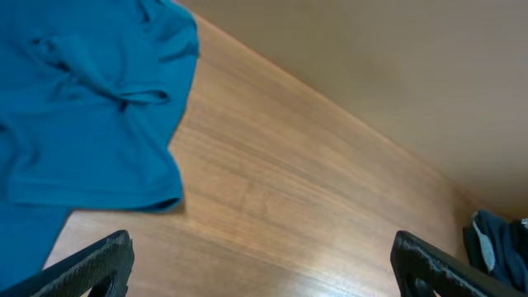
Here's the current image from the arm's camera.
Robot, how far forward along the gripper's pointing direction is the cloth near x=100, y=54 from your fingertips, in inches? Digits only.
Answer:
11.4
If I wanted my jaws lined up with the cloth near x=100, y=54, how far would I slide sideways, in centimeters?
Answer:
left 21.2
